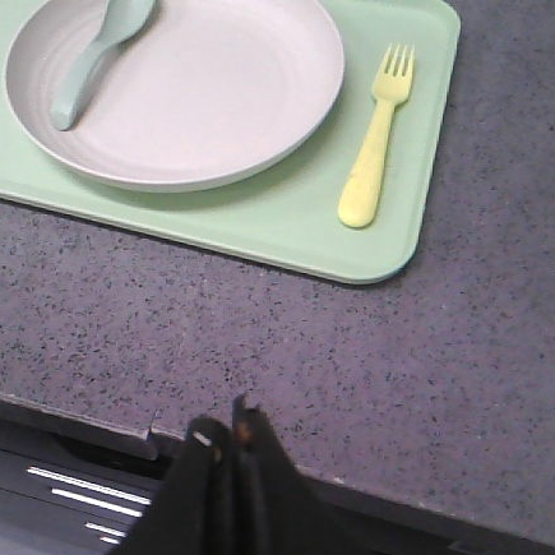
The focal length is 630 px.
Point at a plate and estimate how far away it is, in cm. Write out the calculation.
Pixel: (226, 83)
Edges: (7, 95), (337, 95)
Size in pixels = 337 - 7 = 330 px
Physical size: about 21.1 cm
Distance from the camera = focal length * physical size / size in pixels = 630 * 21.1 / 330 = 40.3 cm
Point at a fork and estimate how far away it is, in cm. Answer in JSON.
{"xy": [393, 79], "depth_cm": 43.8}
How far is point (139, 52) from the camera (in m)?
0.460
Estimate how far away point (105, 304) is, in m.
0.359
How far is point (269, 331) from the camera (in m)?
0.346
